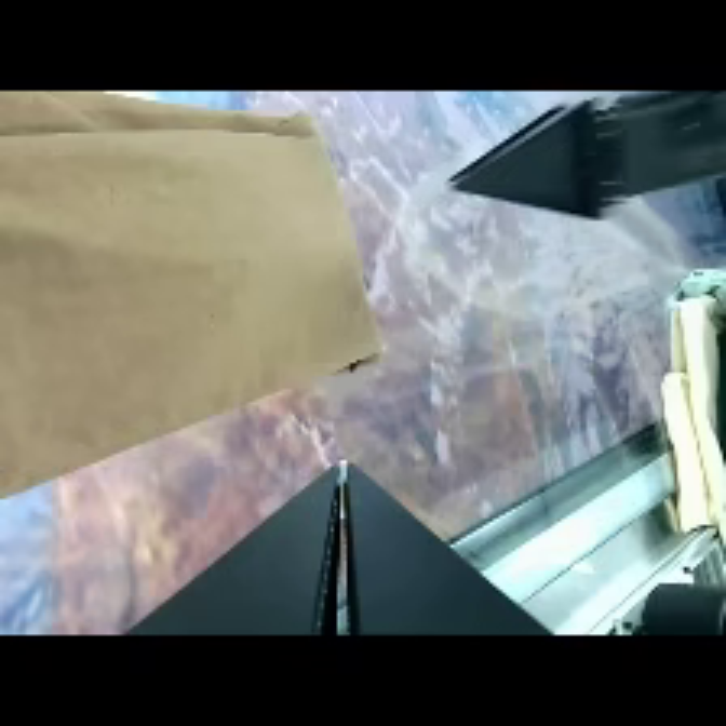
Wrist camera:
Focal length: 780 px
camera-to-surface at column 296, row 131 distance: 54 cm
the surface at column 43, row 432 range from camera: 40 cm
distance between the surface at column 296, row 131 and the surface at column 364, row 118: 8 cm
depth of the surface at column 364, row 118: 59 cm
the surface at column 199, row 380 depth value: 46 cm
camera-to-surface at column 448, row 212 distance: 64 cm
